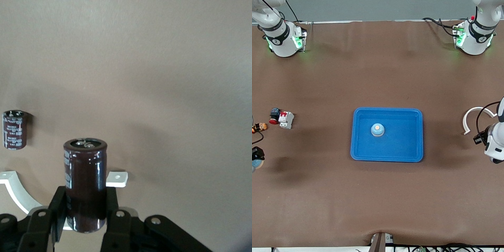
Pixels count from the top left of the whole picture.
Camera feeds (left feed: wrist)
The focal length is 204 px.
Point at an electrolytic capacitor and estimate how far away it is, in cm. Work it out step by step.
Pixel: (85, 181)
Endpoints: (85, 138), (85, 232)
Apparent span = 232 − 138 = 94 px
True span ≈ 6.6 cm
Distance from the camera = focal length × true span ÷ apparent span = 204 × 6.6 ÷ 94 = 14.3 cm
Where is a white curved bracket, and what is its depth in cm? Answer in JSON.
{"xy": [15, 191], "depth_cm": 30.8}
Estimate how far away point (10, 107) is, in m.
0.276
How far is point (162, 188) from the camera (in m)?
0.270
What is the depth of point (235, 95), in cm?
21.0
